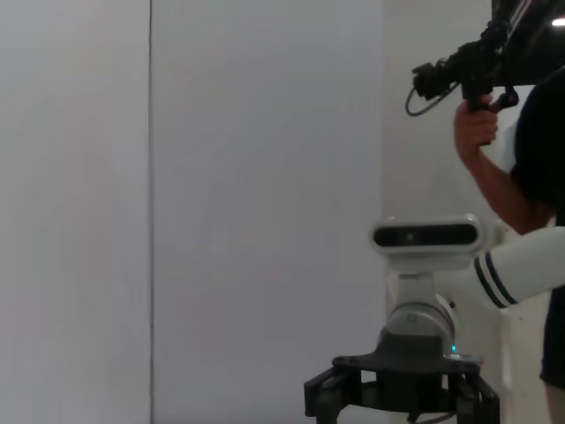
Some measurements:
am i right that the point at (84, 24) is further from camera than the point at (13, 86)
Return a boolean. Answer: true
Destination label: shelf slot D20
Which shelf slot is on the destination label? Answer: The destination label gives shelf slot D20.
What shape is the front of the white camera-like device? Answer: A wide rounded rectangle
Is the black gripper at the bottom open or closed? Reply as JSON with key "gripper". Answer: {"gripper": "open"}
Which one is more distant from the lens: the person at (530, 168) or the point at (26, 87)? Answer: the person at (530, 168)
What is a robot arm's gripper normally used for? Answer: Grasping and holding objects
